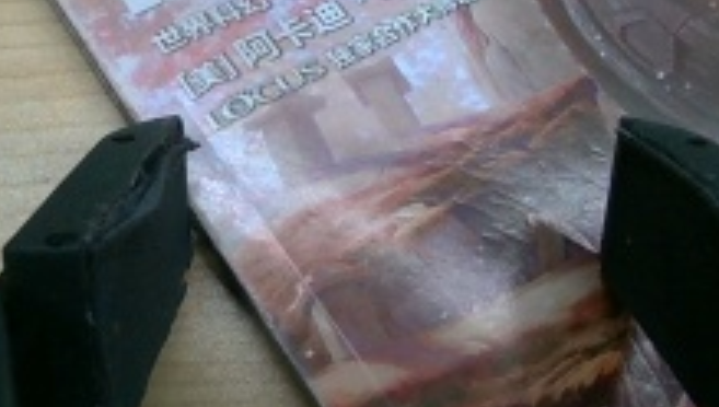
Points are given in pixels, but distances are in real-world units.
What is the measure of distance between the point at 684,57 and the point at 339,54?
66 millimetres

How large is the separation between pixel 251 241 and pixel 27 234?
0.043 meters

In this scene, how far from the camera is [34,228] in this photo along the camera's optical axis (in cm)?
6.8

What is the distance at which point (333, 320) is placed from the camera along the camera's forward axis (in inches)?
4.07

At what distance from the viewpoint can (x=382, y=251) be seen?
10.9cm

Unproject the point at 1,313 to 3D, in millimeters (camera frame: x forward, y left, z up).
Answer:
(64, 32, -10)

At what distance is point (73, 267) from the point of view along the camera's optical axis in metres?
0.065

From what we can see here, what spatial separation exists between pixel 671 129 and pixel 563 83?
0.127ft

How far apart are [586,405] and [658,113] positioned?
5.5 cm

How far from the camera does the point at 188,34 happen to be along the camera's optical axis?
121 millimetres

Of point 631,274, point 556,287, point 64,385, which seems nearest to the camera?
point 64,385

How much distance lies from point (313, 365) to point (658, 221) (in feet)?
0.158

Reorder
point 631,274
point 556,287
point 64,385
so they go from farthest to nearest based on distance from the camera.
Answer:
point 556,287 > point 631,274 > point 64,385

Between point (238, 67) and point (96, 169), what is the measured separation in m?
0.045

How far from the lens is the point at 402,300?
106 millimetres

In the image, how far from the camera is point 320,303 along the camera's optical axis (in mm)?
104

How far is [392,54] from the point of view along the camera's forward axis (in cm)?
12.5

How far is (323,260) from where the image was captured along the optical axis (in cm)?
10.7

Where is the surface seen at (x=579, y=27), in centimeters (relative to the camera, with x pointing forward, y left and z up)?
(13.5, -4.2, 3.4)

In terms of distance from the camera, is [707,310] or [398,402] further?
[398,402]

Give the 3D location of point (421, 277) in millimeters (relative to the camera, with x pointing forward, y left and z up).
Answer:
(108, -9, -11)

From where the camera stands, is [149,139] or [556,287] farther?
[556,287]
